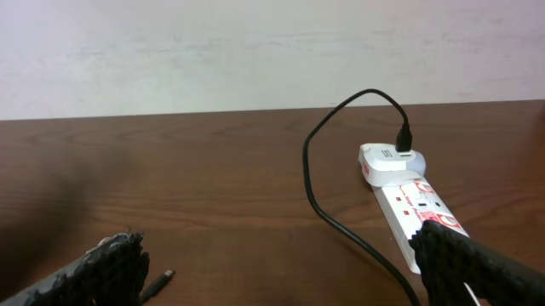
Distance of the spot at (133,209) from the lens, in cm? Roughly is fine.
36 cm
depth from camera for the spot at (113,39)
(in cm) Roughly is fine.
55 cm
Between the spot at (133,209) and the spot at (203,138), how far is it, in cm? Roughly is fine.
19 cm
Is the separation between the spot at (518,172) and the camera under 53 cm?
Yep
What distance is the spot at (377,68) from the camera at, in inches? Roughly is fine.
22 in
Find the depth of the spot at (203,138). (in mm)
515 mm
